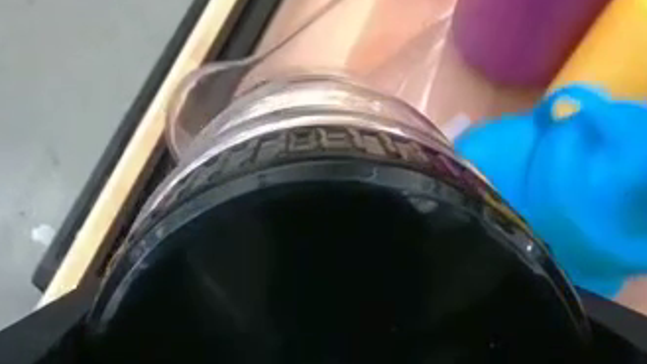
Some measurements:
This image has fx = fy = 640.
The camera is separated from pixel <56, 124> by 130.5 centimeters.
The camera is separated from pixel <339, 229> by 7.3 centimeters.
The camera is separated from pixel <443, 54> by 38.6 centimeters.
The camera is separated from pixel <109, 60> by 134.6 centimeters.
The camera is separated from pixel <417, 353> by 7.6 centimeters.
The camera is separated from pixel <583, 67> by 29.6 centimeters.
